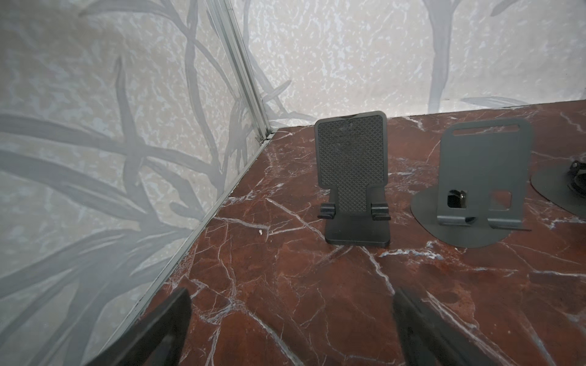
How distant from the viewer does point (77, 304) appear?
25.1cm

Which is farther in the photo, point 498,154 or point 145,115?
point 145,115

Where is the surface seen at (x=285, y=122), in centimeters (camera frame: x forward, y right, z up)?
(54.5, -1.7, 14.7)

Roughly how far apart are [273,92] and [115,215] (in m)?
0.387

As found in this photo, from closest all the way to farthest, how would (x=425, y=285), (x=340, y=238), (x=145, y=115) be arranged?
(x=425, y=285)
(x=340, y=238)
(x=145, y=115)

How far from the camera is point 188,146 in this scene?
0.381 m

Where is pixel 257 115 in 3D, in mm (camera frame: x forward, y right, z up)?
(528, -89, 160)

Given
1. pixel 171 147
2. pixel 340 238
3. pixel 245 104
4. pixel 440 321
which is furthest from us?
pixel 245 104

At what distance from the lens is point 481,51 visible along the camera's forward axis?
337 mm

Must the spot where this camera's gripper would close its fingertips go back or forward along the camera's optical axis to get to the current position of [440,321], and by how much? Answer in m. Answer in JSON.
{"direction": "back", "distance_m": 0.024}

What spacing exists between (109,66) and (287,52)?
1.015ft

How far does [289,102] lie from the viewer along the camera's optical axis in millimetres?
507

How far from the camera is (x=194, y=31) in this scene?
38.2 centimetres

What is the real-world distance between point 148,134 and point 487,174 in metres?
0.417

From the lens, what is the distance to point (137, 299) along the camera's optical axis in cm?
30.7

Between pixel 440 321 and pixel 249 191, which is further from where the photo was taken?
pixel 249 191

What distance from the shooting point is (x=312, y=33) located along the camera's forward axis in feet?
1.318

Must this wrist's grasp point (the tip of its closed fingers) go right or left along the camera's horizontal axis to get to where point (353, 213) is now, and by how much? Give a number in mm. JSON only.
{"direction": "right", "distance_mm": 64}

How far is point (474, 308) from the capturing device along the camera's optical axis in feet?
0.525

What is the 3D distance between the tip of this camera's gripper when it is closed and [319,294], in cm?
11.9

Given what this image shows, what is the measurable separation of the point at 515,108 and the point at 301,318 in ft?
1.440

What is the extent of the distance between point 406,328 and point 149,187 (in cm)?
36.4

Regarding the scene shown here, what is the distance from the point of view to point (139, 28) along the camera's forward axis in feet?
0.986

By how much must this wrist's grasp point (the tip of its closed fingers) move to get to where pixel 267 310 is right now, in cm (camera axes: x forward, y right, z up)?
(10.5, -2.4, -6.8)

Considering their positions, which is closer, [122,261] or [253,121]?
[122,261]

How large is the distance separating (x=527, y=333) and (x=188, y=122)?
473mm

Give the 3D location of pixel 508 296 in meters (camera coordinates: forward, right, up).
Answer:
(0.160, 0.170, -0.084)
